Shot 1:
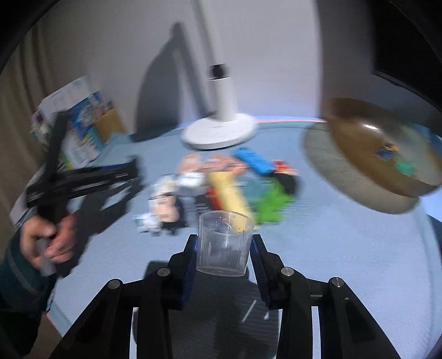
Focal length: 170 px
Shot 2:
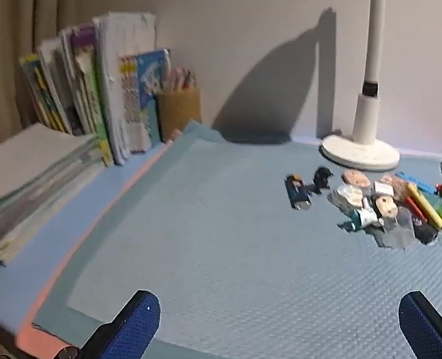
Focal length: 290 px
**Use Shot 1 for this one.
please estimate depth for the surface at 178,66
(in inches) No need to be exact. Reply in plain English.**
The surface at 178,66 sits 13 inches from the camera.

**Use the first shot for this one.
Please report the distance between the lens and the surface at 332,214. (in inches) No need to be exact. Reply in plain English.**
Relative to the camera, the surface at 332,214 sits at a depth of 7 inches.

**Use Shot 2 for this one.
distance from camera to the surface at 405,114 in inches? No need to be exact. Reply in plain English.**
The z-distance from the camera to the surface at 405,114 is 21 inches.

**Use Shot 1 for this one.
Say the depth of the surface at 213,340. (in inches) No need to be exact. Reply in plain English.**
Along the camera's viewing axis, the surface at 213,340 is 4 inches out.

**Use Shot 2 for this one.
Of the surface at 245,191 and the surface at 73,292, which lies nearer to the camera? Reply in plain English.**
Comparing the surface at 245,191 with the surface at 73,292, the nearer to the camera is the surface at 73,292.

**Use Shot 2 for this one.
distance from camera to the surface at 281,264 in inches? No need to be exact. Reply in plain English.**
The camera sees the surface at 281,264 at a depth of 11 inches.

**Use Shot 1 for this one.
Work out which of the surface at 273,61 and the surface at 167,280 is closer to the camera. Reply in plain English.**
Between the surface at 273,61 and the surface at 167,280, the one that comes first in depth is the surface at 167,280.

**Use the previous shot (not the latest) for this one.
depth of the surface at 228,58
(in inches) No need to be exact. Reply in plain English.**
The surface at 228,58 lies at roughly 11 inches from the camera.

